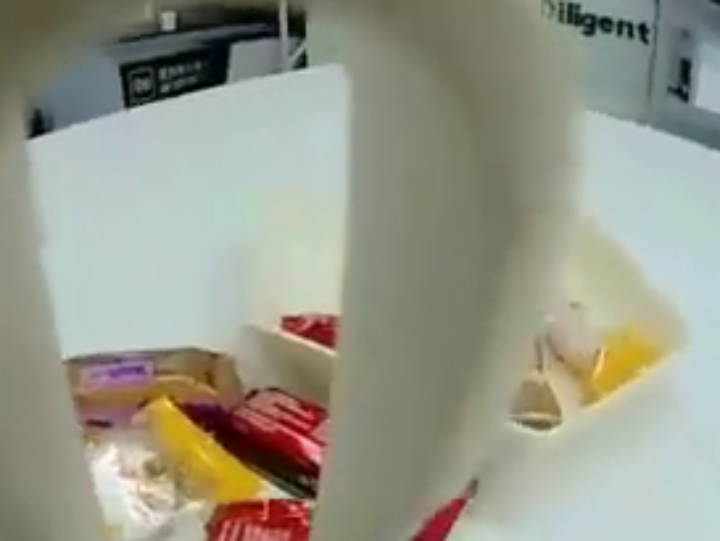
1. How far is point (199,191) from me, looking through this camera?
Close to 406 millimetres.
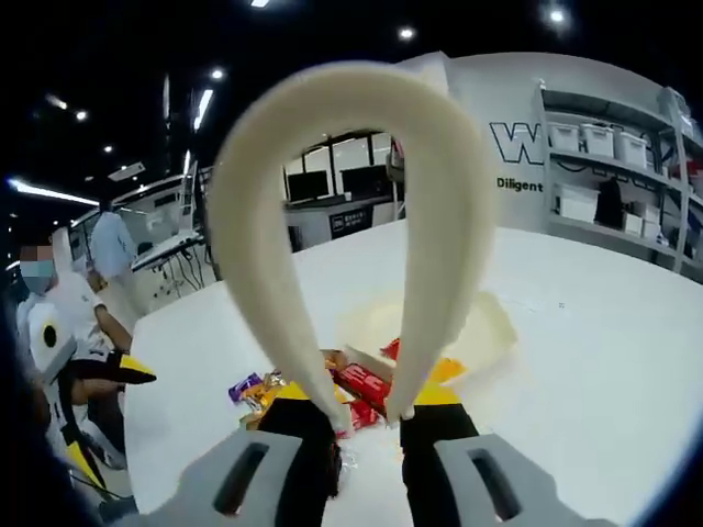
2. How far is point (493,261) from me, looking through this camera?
Close to 497 millimetres.
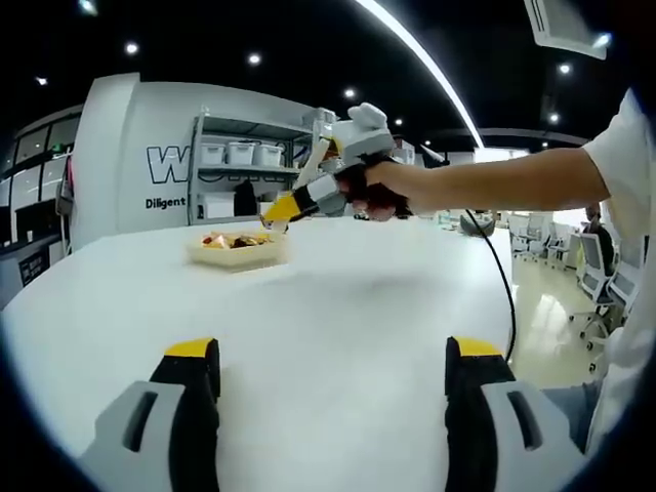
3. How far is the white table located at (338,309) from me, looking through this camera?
Close to 221 millimetres.
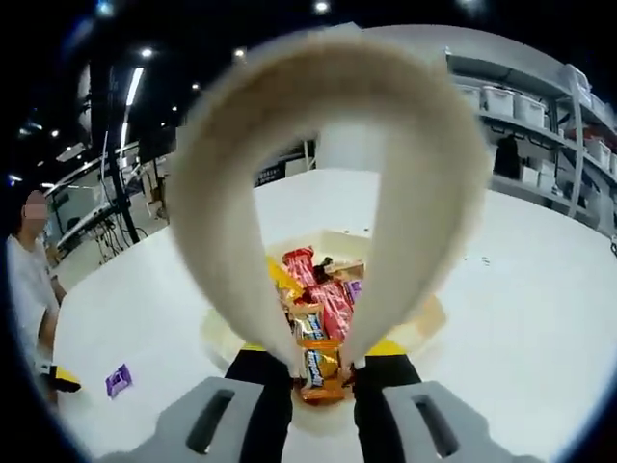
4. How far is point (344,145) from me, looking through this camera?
Close to 2291 millimetres.
